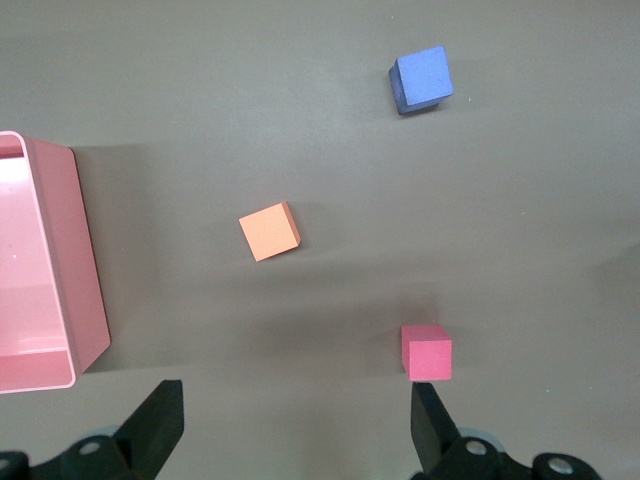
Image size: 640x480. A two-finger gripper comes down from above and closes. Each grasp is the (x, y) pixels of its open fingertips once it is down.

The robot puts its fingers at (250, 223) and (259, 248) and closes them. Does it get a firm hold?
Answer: No

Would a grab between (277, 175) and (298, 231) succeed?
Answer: No

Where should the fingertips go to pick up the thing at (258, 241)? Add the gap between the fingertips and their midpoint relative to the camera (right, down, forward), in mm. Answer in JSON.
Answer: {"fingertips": [[245, 240], [299, 218]], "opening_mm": 81, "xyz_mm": [-69, -20, 529]}

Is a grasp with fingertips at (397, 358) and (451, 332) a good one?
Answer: Yes

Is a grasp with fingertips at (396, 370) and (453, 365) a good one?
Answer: Yes

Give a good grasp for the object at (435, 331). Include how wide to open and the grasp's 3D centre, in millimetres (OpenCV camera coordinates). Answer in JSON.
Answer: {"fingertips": [[404, 371], [440, 324]], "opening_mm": 89, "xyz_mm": [144, 151, 561]}

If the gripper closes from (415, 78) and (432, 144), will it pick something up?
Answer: No

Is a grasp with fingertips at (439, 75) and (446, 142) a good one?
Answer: No

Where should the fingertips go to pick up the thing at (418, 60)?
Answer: [[413, 46], [428, 115]]

